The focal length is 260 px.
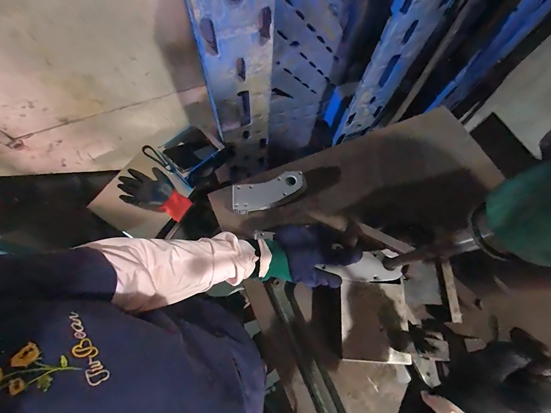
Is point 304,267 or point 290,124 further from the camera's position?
point 290,124

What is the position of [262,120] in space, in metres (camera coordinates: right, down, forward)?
(-0.037, -0.243, 0.723)

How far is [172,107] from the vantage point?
77.7 centimetres

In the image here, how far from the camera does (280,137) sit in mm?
1013

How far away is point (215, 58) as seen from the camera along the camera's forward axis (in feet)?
1.68

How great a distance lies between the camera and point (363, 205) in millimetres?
666

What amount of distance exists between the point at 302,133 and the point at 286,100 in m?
0.20

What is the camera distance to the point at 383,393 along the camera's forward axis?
477mm

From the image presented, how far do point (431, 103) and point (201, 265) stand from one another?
1.02 m

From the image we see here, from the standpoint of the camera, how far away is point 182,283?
0.36 meters

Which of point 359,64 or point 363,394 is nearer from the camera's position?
point 363,394

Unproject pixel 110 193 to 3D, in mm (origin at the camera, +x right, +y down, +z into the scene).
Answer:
(-478, -39, 740)

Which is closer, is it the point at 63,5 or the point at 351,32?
the point at 63,5

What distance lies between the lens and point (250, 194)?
61.4 cm

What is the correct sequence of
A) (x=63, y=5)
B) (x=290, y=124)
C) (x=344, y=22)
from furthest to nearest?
(x=290, y=124)
(x=344, y=22)
(x=63, y=5)

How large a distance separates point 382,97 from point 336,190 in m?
0.39

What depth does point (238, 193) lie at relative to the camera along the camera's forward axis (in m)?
0.61

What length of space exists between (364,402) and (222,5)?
0.73 meters

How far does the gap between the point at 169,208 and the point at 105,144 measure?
301 mm

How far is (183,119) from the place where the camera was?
82.6cm

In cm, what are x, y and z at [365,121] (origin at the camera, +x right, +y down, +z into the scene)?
(32.4, -30.4, 92.0)

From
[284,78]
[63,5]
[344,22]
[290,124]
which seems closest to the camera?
[63,5]

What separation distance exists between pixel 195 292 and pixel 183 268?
5.2 cm
